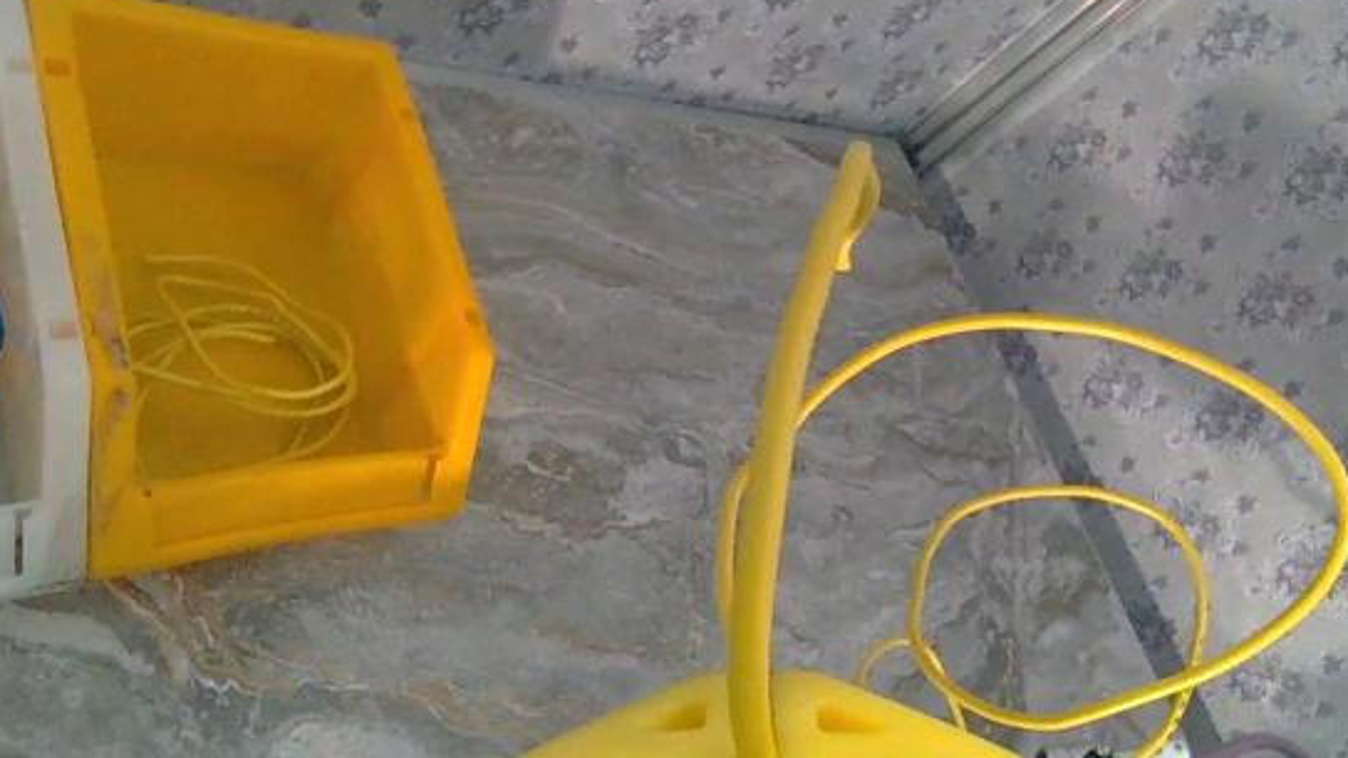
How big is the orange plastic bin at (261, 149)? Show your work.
Physical size ≈ 18.2 cm
Opposite edges: (243, 20), (299, 537)
Size in the image = √((299 - 243)² + (537 - 20)²) = 520 px
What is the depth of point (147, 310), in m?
0.342
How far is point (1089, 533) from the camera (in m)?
0.716
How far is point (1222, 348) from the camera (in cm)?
68.4
